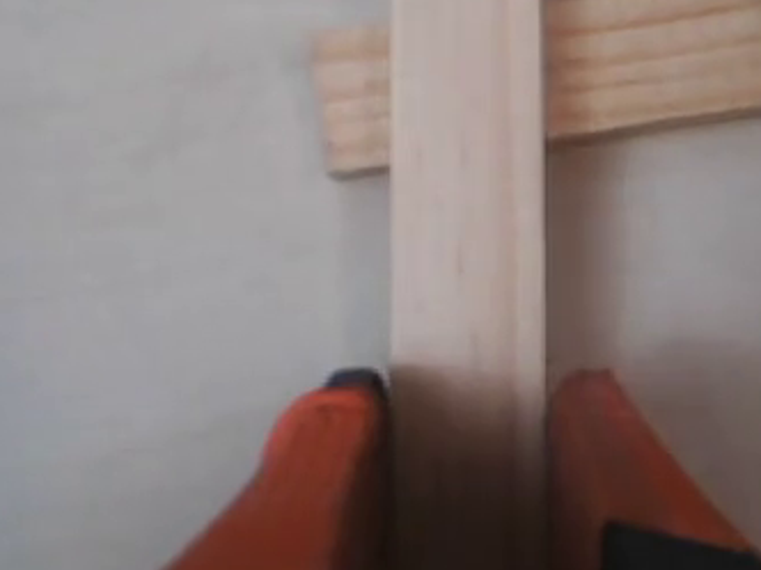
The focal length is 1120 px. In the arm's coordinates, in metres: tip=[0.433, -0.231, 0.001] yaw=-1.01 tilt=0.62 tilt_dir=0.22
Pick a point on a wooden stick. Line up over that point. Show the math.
Wooden stick: at (466, 181)
Spot straight below the gripper: (451, 447)
Offset right in the image ~ -0.002 m
Offset up in the image ~ 0.029 m
Image right, in the arm's axes = (cos(yaw), sin(yaw)) = (cos(-1.01), sin(-1.01)) = (0.532, -0.847)
Image up, in the arm's axes = (-sin(yaw), cos(yaw)) = (0.847, 0.532)
Move = offset right * image right + offset up * image up = -0.002 * (0.532, -0.847) + 0.029 * (0.847, 0.532) = (0.023, 0.017) m
New position = tip + move = (0.433, -0.231) + (0.023, 0.017) = (0.456, -0.214) m
Length of the move = sqrt(0.023**2 + 0.017**2) = 0.029 m
Lined up before the move (within 0.02 m)? 0.029 >= 0.02, so no
